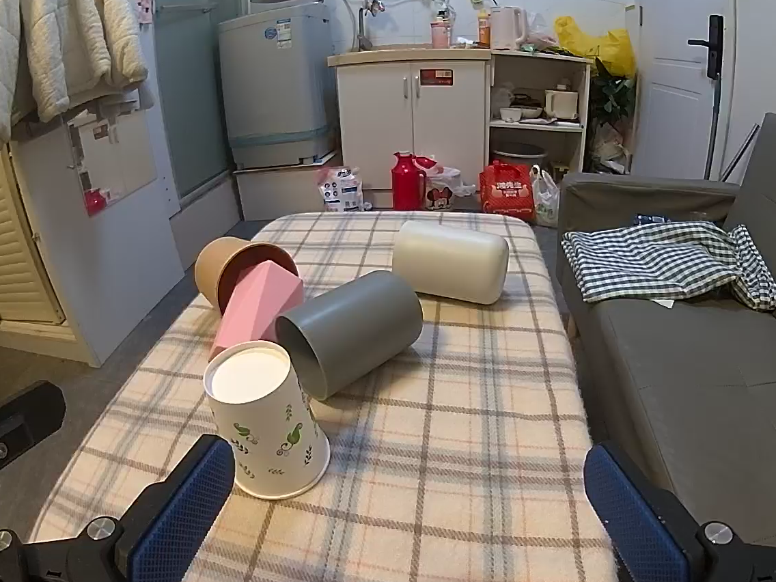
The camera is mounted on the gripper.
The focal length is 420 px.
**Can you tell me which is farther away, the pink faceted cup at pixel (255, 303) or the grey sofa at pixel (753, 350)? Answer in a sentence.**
Depth comparison of the pink faceted cup at pixel (255, 303) and the grey sofa at pixel (753, 350): the farther is the grey sofa.

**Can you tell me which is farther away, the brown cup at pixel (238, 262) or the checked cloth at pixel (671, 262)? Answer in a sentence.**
Depth comparison of the brown cup at pixel (238, 262) and the checked cloth at pixel (671, 262): the farther is the checked cloth.

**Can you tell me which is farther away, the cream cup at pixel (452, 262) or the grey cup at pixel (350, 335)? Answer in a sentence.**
Depth comparison of the cream cup at pixel (452, 262) and the grey cup at pixel (350, 335): the farther is the cream cup.

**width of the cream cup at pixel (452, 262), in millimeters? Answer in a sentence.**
To fit around the cream cup at pixel (452, 262), the fingers should spread 71 millimeters.

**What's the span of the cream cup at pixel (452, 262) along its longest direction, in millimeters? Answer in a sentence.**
The longest measurement of the cream cup at pixel (452, 262) is around 110 millimeters.

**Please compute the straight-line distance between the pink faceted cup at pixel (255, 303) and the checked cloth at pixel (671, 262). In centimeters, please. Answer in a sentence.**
The Euclidean distance from the pink faceted cup at pixel (255, 303) to the checked cloth at pixel (671, 262) measures 87.2 centimeters.

